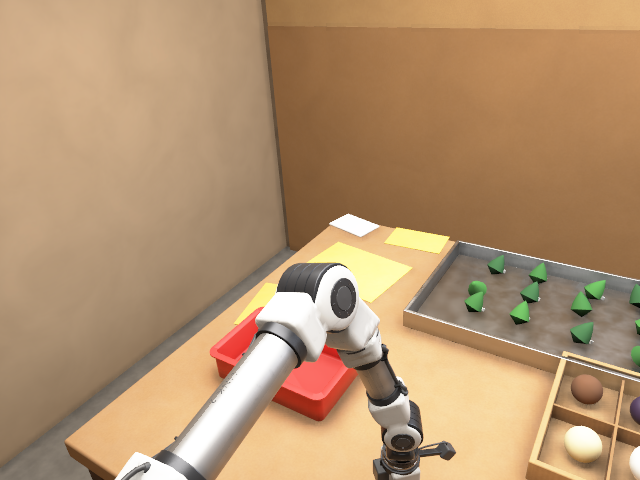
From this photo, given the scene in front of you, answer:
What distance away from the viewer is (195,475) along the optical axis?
0.53m

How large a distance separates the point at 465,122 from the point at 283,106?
1102mm

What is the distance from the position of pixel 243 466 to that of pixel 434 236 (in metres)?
1.19

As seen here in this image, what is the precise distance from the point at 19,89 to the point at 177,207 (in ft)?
3.10

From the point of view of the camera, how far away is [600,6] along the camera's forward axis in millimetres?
2037

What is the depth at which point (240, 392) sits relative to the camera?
59.2 centimetres

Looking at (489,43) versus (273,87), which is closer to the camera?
(489,43)

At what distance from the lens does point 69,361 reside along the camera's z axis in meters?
2.31

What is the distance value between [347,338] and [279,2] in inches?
98.89

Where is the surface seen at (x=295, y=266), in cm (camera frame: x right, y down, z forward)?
(-3.5, 3.8, 73.1)

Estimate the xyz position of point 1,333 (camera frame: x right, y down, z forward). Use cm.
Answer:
(-124.8, 36.6, 201.9)

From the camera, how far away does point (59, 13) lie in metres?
1.95

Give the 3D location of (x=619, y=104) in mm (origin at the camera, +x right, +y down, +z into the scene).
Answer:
(1247, -564, 2146)

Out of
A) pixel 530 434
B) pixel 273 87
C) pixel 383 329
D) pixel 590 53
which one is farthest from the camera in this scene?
pixel 273 87

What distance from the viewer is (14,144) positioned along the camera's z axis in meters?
1.91

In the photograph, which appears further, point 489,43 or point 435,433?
point 489,43

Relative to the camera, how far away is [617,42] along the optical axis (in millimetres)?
2055

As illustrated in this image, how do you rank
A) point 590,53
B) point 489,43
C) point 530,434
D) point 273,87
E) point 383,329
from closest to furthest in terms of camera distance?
point 530,434
point 383,329
point 590,53
point 489,43
point 273,87

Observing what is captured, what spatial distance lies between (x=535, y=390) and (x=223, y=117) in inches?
83.83

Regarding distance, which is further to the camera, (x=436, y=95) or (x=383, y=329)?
(x=436, y=95)

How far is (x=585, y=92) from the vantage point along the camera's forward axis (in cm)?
219.3

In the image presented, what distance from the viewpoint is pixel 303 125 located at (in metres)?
3.06

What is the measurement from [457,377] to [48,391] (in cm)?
181.2
